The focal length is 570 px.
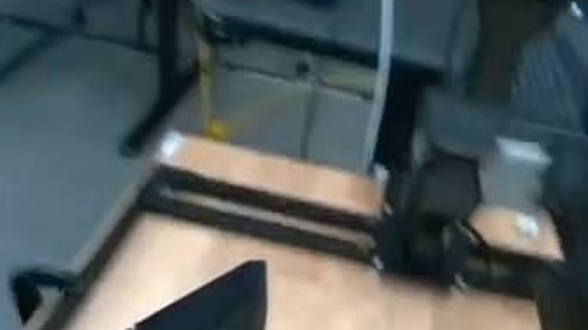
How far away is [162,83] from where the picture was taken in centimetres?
240.9

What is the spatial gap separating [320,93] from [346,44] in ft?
5.910

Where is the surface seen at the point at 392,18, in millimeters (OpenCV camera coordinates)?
(174, -256, 994)

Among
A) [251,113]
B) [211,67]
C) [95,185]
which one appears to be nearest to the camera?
[95,185]

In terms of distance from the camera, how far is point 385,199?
79.0 centimetres

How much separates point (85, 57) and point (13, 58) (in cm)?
29.1

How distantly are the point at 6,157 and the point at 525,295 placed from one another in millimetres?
1919

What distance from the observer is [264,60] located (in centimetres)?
288.1

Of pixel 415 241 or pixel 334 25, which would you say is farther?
pixel 334 25

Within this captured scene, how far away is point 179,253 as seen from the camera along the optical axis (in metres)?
0.708

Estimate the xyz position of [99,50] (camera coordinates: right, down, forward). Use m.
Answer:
(-0.904, -0.537, 2.782)

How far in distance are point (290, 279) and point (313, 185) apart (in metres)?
0.175

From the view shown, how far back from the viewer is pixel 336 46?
924 mm

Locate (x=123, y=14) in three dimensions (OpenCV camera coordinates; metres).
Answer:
(-0.866, -0.771, 3.048)

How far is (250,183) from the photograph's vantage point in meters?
0.813

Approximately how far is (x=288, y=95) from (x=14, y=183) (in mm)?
1189

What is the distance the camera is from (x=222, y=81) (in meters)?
2.680

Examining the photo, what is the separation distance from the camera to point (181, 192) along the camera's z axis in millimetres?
783

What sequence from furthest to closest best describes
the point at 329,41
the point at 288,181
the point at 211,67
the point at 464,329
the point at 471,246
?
1. the point at 211,67
2. the point at 329,41
3. the point at 288,181
4. the point at 471,246
5. the point at 464,329

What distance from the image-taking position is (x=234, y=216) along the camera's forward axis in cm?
75.7

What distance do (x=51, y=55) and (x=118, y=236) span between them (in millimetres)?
2239

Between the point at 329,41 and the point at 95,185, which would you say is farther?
the point at 95,185

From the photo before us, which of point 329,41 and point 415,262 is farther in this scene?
point 329,41
